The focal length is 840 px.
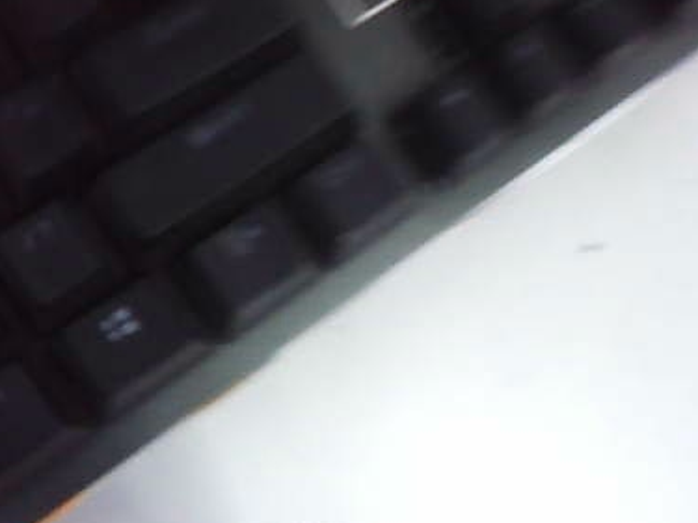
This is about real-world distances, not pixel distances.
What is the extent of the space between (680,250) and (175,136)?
0.421ft

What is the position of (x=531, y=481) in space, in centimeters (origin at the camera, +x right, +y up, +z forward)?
(4.1, -4.9, 18.7)

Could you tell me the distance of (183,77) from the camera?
14.6 centimetres

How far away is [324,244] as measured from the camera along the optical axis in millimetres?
154

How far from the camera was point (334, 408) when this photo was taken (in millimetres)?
182

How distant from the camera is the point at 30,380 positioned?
0.453ft

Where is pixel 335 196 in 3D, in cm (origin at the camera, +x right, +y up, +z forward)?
(-0.2, 1.2, 15.2)

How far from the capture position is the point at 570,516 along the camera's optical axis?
188mm

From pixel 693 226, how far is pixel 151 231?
0.136m

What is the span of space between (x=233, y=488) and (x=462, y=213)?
73mm

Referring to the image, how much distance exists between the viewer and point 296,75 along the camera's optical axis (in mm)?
151

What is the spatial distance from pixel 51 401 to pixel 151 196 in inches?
1.45

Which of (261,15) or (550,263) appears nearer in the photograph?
(261,15)

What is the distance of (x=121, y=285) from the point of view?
0.478 feet

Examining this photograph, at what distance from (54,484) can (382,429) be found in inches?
2.66

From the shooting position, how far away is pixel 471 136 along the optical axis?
15.8 centimetres

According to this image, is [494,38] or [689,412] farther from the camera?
[689,412]

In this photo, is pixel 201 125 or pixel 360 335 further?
pixel 360 335

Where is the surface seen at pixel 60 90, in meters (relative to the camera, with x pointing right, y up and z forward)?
(-0.047, 0.028, 0.143)

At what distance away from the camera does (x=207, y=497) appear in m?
0.174

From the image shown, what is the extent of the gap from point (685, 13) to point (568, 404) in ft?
0.294
